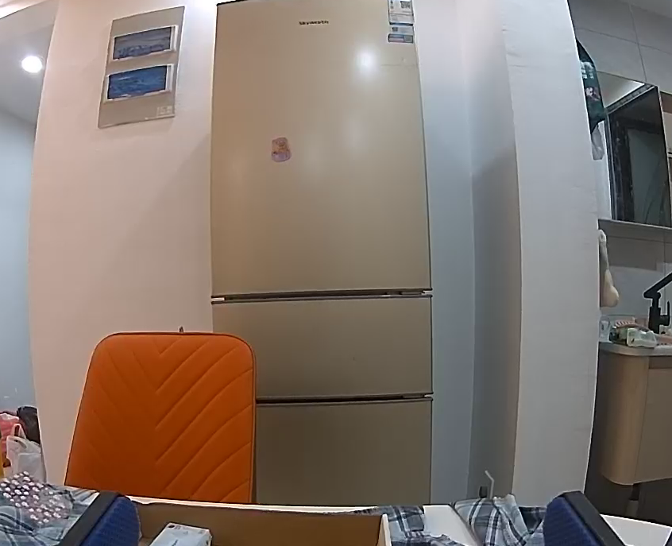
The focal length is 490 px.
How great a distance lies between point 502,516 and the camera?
40.6 centimetres

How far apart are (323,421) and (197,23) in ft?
5.073

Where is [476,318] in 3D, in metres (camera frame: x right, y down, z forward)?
(0.477, 0.146, 1.602)

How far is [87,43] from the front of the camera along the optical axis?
1.693 m

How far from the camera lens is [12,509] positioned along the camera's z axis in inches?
14.48

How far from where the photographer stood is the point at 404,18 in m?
1.154

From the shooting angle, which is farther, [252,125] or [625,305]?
[625,305]

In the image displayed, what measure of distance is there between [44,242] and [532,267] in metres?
1.702

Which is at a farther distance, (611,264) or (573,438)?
(611,264)

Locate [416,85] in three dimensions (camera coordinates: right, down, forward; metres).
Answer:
(0.196, -0.472, 1.144)

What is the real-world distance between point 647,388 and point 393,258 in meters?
0.814

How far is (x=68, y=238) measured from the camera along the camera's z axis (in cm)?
165.5

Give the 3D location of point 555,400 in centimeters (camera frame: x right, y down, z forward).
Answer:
(58.4, 32.3, 116.7)

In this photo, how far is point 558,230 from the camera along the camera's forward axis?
1192 millimetres

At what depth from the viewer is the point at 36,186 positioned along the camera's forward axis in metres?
1.668

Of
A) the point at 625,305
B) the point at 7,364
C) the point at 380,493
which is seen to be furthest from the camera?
the point at 7,364

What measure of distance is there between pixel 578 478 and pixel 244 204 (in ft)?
3.771

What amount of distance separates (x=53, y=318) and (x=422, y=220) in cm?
140.7

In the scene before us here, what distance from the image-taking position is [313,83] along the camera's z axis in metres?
1.145

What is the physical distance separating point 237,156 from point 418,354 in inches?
25.02

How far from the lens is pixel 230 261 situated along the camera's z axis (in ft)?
3.695

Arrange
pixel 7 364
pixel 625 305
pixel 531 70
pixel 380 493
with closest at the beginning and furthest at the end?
pixel 380 493 < pixel 531 70 < pixel 625 305 < pixel 7 364

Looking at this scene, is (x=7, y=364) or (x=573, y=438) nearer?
(x=573, y=438)
